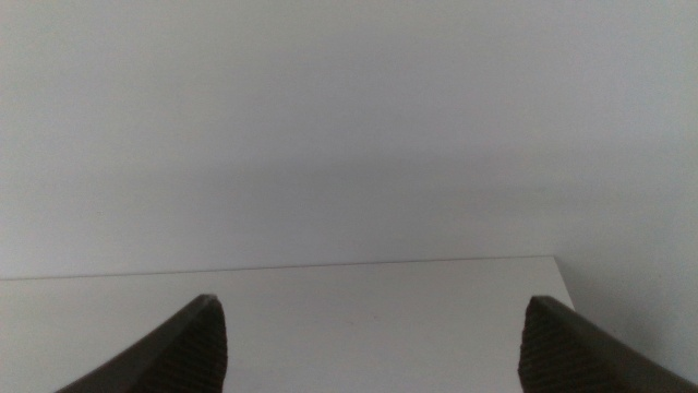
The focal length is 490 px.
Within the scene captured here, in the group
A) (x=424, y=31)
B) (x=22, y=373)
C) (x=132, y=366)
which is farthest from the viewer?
(x=22, y=373)

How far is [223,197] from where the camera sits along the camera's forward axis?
0.63 meters

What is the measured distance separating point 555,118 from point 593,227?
16.7cm

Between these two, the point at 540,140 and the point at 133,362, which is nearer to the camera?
the point at 133,362

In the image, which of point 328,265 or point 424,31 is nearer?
point 424,31

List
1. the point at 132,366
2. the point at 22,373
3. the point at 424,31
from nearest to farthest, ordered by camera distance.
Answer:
the point at 132,366 → the point at 424,31 → the point at 22,373

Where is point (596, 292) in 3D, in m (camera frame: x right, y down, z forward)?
(0.345, 0.135, 0.694)

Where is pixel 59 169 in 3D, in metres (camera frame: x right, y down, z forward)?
(-0.364, -0.033, 0.623)

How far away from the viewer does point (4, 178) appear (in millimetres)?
636

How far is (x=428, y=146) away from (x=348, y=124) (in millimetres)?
98

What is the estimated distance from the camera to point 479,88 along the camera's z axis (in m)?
0.54

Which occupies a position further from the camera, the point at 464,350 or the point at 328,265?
the point at 328,265

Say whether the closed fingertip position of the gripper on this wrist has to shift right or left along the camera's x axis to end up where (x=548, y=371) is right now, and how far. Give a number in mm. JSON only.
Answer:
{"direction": "right", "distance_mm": 35}

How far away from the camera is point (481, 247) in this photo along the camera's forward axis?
658 millimetres

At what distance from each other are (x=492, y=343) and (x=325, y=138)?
301 mm

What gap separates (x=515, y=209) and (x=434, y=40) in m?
0.24

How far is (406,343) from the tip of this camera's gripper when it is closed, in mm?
469

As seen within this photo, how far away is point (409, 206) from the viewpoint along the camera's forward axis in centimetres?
62.6

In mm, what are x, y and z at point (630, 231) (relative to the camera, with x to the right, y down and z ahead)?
(357, 46, 629)

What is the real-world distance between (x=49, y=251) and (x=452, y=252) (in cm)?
56.4

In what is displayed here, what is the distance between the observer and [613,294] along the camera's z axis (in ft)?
2.28

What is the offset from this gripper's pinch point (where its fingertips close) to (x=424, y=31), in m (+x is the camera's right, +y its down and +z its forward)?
(0.072, -0.203, 0.397)

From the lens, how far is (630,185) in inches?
23.23

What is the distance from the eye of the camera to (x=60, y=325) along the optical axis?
60.5cm

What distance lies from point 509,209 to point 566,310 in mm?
535

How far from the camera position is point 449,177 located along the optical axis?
1.971 ft

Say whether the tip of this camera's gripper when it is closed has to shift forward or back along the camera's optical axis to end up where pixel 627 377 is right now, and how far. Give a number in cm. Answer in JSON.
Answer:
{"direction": "back", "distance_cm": 3.8}
